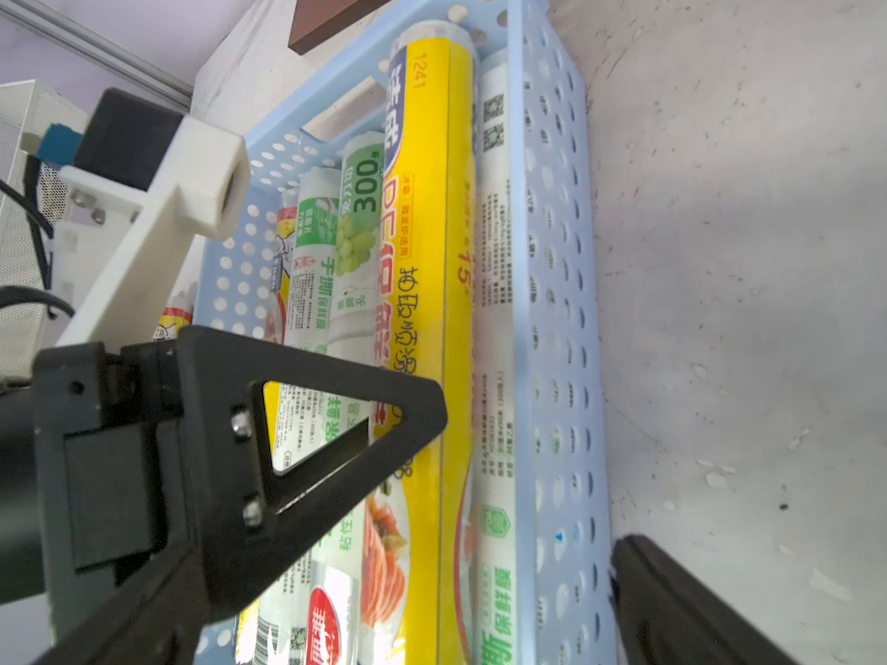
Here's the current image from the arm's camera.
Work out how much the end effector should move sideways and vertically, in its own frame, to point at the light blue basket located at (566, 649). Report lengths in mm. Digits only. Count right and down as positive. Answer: [+49, +55]
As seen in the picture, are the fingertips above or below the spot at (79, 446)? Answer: below
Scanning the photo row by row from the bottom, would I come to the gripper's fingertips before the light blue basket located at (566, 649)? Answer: no
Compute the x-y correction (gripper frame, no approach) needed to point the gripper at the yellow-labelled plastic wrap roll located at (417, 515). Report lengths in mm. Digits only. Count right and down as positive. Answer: [+4, +32]
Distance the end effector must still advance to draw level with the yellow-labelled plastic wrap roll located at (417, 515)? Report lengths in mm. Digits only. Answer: 39
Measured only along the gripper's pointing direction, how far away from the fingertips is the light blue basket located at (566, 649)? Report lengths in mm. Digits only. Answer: 13
